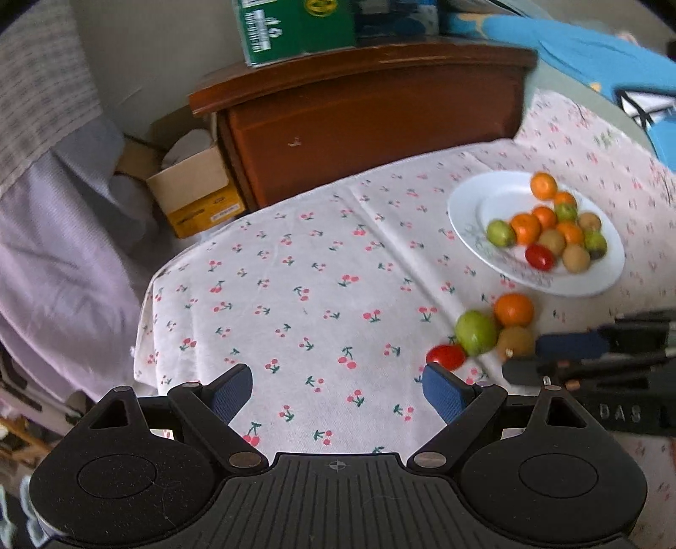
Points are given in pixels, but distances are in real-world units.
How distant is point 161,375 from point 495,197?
1.286 ft

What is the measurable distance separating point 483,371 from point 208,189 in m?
0.454

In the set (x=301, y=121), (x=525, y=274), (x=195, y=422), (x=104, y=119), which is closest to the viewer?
(x=195, y=422)

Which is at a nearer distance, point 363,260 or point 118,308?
point 363,260

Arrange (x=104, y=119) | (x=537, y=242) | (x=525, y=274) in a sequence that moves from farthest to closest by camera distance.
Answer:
(x=104, y=119) > (x=537, y=242) > (x=525, y=274)

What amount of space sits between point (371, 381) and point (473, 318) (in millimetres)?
83

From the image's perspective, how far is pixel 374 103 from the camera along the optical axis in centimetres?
33.0

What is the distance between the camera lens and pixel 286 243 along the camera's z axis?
12.81 inches

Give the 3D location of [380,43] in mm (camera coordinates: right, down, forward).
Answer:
(51, -300, 292)

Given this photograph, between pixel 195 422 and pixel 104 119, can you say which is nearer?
pixel 195 422

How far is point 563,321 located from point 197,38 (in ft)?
2.647

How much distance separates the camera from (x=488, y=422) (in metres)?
0.072

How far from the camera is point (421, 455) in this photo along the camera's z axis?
0.060 m

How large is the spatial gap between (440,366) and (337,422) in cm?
9.2

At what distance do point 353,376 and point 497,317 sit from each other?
11.4cm

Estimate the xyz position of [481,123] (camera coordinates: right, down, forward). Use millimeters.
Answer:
(218, -256, 397)

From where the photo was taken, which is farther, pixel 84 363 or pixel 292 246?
pixel 84 363

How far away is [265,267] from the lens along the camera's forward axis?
30.6cm

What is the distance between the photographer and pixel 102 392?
16.22 inches

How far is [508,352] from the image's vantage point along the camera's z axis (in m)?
0.188

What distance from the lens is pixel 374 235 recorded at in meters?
0.313

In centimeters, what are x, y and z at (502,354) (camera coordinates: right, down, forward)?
(11.1, 4.3, 19.2)

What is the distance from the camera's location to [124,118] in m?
0.515
